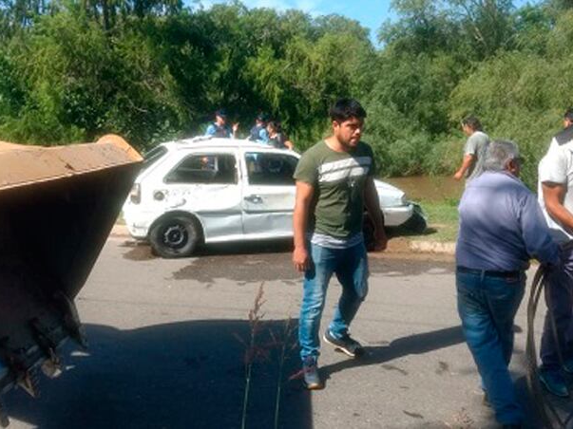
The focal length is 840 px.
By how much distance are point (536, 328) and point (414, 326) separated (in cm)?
99

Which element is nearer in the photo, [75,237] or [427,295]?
[75,237]

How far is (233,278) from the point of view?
898cm

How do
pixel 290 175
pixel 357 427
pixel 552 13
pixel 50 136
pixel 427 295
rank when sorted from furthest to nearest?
pixel 552 13 → pixel 50 136 → pixel 290 175 → pixel 427 295 → pixel 357 427

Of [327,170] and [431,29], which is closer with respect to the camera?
[327,170]

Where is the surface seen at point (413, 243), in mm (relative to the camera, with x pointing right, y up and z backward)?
(1612, -367, -10603)

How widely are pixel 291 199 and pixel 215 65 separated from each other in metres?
14.6

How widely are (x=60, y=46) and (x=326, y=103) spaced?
30.8ft

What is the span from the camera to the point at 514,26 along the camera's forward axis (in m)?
40.3

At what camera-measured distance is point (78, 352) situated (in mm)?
6088

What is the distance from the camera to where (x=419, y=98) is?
33912mm

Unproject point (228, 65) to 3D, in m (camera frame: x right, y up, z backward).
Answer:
(-1.72, 4.42, -24.90)

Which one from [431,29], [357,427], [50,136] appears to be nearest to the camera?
[357,427]

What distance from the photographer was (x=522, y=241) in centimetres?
444

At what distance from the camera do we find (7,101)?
844 inches

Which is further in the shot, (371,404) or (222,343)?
(222,343)

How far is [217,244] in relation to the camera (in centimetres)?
1070

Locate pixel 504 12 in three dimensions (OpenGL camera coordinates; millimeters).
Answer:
(10483, 9728, -40356)

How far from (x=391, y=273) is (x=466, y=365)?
11.1 ft

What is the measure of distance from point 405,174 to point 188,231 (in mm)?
17497

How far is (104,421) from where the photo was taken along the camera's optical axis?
15.9 ft

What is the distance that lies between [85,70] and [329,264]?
55.6 ft

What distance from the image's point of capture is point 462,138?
23.6 m
